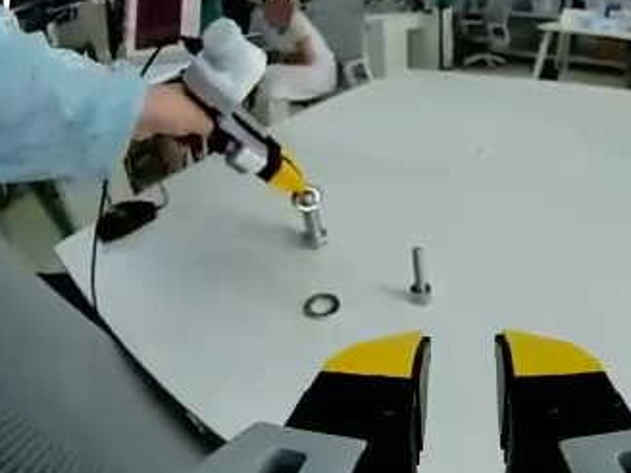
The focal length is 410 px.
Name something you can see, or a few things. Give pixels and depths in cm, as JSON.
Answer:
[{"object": "loose washer", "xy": [320, 304], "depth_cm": 40.7}, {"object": "large stud", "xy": [312, 214], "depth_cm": 47.4}, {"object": "thin bolt", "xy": [420, 272], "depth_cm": 36.6}]

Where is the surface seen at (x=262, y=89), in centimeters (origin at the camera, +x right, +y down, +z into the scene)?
(-35.5, -86.4, 237.8)

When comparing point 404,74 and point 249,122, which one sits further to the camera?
point 404,74

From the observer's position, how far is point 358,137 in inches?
30.43

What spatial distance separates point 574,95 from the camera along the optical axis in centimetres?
85.0

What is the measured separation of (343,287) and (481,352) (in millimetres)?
159

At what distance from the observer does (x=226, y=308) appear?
42.6 cm

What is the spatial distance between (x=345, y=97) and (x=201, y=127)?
73.4cm

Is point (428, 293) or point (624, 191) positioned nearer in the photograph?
point (428, 293)

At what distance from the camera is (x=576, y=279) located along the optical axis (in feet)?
1.154

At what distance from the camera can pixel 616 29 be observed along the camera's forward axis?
2.083 m

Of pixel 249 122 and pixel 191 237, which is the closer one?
pixel 249 122

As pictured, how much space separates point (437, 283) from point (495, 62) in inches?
191.16

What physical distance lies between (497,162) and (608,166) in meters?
0.189

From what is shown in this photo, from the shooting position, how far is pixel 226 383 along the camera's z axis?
0.343 m

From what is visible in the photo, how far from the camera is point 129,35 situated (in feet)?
2.989

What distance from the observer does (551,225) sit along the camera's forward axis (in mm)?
435

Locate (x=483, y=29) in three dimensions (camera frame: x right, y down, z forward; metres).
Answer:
(2.035, -2.609, 4.348)
